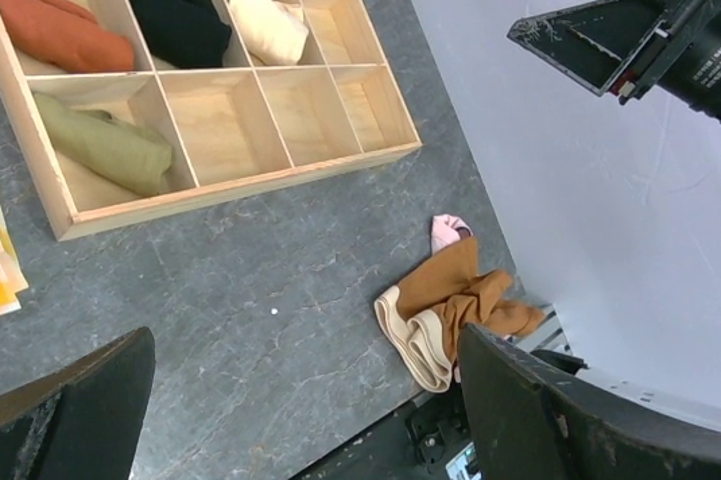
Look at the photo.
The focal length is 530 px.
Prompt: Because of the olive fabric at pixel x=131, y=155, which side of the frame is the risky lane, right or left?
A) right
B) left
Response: B

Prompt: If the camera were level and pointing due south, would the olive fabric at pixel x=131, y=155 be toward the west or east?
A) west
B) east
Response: B

